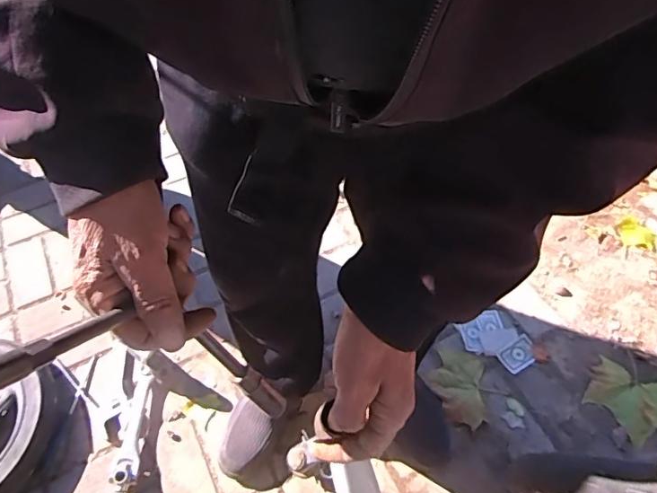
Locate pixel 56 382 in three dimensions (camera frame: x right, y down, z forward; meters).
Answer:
(-0.571, 0.284, 1.036)

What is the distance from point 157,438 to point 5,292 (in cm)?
54.7

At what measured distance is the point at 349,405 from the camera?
34.1 centimetres

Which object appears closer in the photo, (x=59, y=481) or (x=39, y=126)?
(x=39, y=126)

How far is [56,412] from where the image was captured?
1.003 metres

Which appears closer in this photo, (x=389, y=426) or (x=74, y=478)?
(x=389, y=426)

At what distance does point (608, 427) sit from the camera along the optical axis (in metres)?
1.065

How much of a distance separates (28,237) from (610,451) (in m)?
1.406

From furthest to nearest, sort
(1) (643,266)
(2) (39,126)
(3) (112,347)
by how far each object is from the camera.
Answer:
(1) (643,266) > (3) (112,347) > (2) (39,126)

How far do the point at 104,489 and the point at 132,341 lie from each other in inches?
32.82

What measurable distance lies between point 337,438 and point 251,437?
2.114 feet

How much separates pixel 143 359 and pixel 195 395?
13.2 centimetres

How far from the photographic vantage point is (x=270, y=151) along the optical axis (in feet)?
1.244

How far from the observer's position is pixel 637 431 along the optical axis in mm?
1064

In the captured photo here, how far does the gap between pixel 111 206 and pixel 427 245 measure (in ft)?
0.623

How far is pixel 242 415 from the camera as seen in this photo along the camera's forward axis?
993 millimetres

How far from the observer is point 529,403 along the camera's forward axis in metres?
1.080

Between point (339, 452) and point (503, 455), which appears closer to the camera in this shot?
point (339, 452)

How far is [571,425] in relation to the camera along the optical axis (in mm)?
1066

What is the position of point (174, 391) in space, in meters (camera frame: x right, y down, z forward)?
(-0.323, 0.302, 1.051)

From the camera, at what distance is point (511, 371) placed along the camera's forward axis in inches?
43.89

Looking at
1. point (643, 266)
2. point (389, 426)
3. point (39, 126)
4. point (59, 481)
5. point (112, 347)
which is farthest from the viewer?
point (643, 266)

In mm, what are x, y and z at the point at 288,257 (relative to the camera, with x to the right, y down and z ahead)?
(-55, 14, 681)
